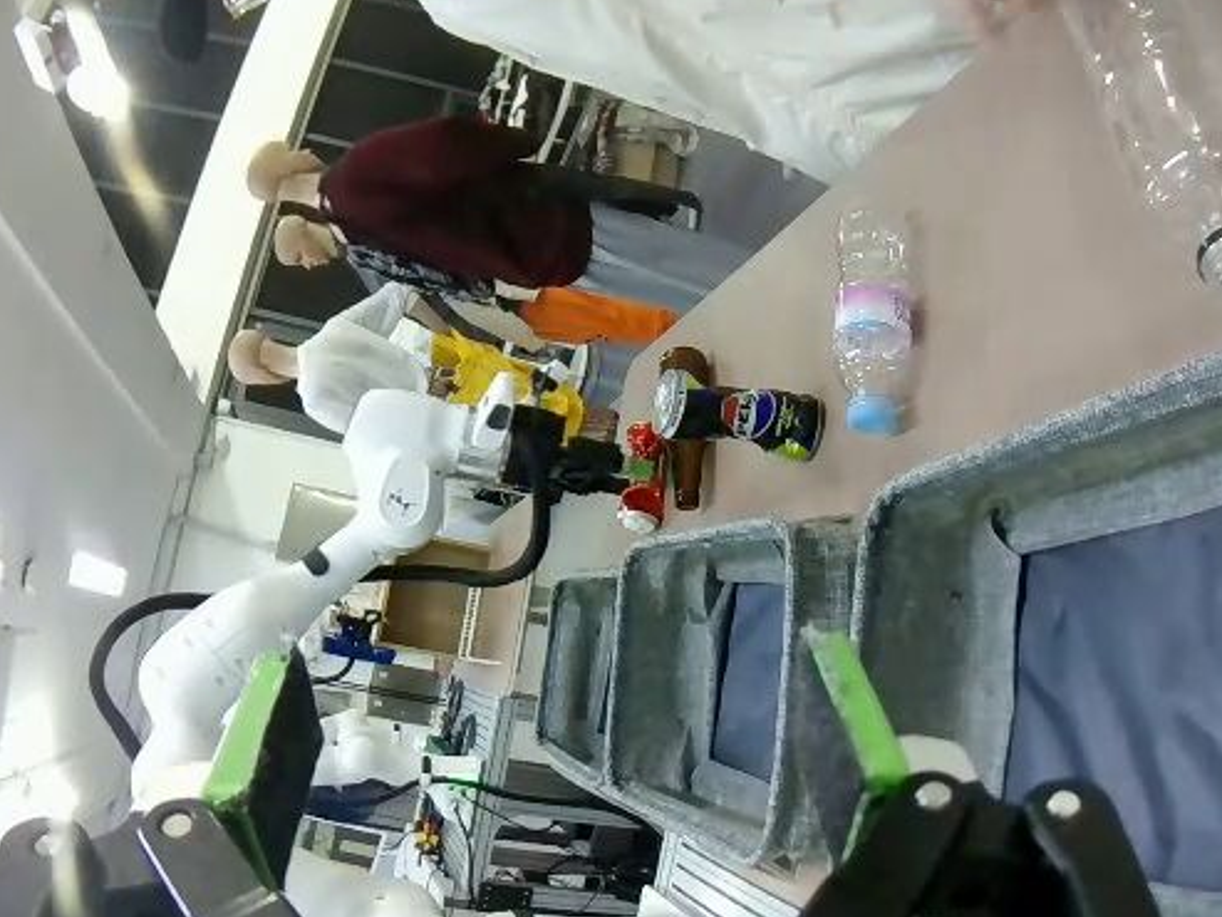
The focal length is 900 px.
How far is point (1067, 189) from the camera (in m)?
0.439
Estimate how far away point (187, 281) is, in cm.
525.5
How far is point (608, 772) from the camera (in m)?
0.736
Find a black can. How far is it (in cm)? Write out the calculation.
Location: (784, 422)
Endpoints: (654, 401), (822, 434)
Apparent span = sqrt((822 - 654)^2 + (434 - 401)^2) = 171 px
Physical span ≈ 13.9 cm
Depth = focal length * physical span / apparent span = 900 * 13.9 / 171 = 73.2 cm
